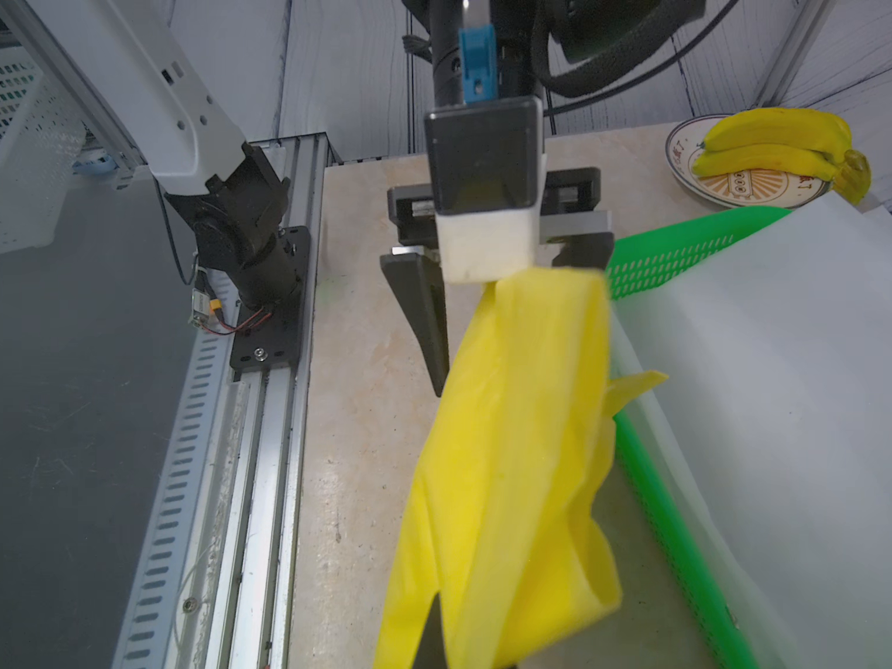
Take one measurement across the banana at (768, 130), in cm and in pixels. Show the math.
Actual size ≈ 15.7 cm
Edge pixels: (714, 125), (851, 139)
Apparent size = √((851 - 714)² + (139 - 125)²) = 138 px
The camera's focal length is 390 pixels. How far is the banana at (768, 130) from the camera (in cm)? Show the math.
Distance from the camera = focal length × actual size / apparent size = 390 × 15.7 / 138 = 44.4 cm
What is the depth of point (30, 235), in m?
0.500
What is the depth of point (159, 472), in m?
0.364
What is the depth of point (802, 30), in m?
0.555
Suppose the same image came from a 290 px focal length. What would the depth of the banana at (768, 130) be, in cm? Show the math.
Distance from the camera = focal length × actual size / apparent size = 290 × 15.7 / 138 = 33.0 cm
